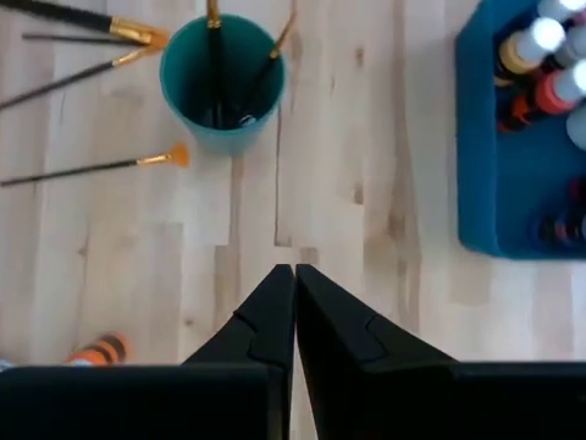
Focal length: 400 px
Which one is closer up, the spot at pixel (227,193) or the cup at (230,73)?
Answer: The cup at (230,73) is closer to the camera.
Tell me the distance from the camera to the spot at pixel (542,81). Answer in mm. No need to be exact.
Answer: That's 360 millimetres.
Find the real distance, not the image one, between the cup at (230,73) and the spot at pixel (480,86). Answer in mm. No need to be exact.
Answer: Roughly 229 millimetres in a straight line.
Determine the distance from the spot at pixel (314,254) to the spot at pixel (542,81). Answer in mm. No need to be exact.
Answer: My estimate is 253 millimetres.
